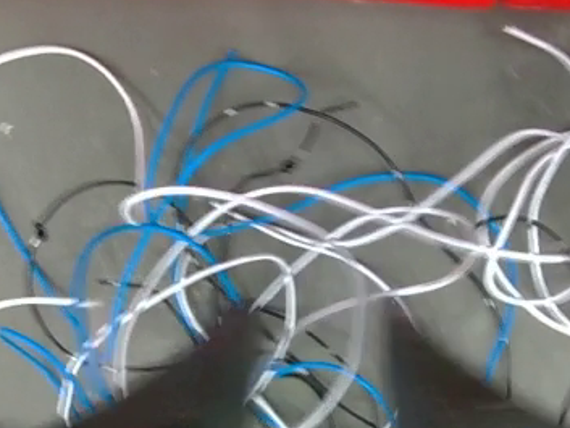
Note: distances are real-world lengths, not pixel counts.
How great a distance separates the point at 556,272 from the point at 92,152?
0.17 m

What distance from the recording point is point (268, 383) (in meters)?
0.25

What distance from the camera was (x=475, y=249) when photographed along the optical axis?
222mm

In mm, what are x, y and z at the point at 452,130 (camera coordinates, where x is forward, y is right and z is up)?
(215, 58, 29)

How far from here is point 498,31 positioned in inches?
8.08

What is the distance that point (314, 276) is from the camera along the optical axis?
236 mm

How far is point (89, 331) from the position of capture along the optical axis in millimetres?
259

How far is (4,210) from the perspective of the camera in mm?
253

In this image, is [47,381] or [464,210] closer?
[464,210]

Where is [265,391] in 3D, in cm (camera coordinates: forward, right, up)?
(25.0, -0.8, -7.1)

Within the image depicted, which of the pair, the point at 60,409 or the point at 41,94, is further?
the point at 60,409

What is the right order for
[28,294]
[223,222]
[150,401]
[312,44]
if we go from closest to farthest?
[150,401], [312,44], [223,222], [28,294]

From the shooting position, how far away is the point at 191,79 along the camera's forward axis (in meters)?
0.23

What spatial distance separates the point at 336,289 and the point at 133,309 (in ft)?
0.27

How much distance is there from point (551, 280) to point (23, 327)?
0.686 ft

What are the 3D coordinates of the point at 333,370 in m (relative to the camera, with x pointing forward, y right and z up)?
(0.243, 0.019, -0.061)

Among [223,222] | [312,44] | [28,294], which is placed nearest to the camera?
[312,44]

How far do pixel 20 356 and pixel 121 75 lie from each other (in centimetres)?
12.7

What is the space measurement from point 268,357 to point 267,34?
12.1 cm

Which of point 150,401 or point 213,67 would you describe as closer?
point 150,401

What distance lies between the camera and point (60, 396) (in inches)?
10.56

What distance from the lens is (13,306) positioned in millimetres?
262
